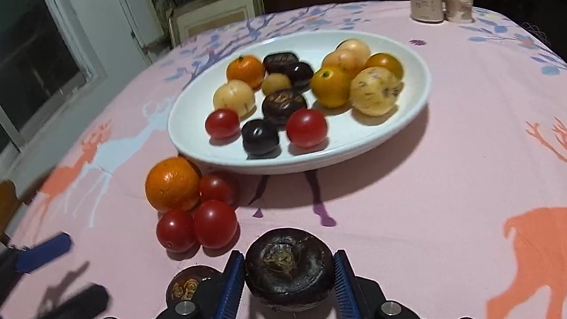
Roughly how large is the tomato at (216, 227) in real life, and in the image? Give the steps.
True span: about 3.1 cm
Opposite edges: (208, 200), (222, 246)
Span in pixels = sqrt((222 - 208)^2 + (246 - 200)^2) = 48 px
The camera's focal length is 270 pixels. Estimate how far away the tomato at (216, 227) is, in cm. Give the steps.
Distance from the camera = focal length * true span / span in pixels = 270 * 3.1 / 48 = 17.4 cm
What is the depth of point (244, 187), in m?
0.207
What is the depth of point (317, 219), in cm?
17.2
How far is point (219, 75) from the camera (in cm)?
30.9
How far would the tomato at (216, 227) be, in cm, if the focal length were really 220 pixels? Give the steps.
Distance from the camera = focal length * true span / span in pixels = 220 * 3.1 / 48 = 14.2 cm
